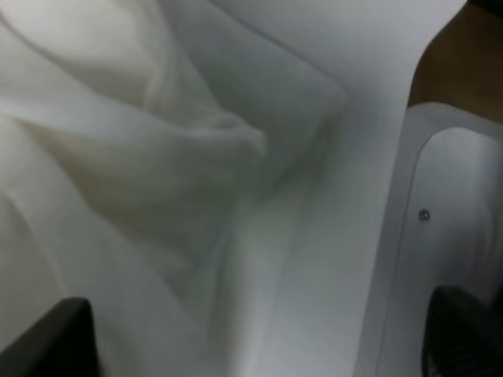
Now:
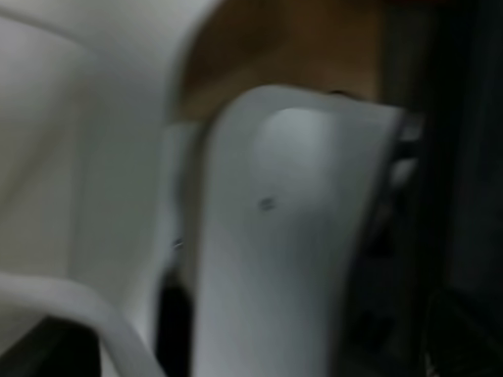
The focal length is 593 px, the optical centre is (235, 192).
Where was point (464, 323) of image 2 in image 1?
on the gripper
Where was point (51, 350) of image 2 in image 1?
on the gripper
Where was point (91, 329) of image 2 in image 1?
on the gripper
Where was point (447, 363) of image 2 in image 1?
on the gripper
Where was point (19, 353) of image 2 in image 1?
on the gripper
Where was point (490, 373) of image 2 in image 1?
on the gripper
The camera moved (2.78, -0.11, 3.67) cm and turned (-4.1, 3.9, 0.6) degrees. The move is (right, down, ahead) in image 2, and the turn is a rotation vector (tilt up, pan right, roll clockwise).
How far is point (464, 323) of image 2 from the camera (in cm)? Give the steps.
Match in image 1: it moves with the camera, so can't triangulate
Estimated depth ≈ 10.3 cm
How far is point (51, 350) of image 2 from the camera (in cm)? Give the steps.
Match in image 1: it moves with the camera, so can't triangulate
Estimated depth ≈ 9.9 cm
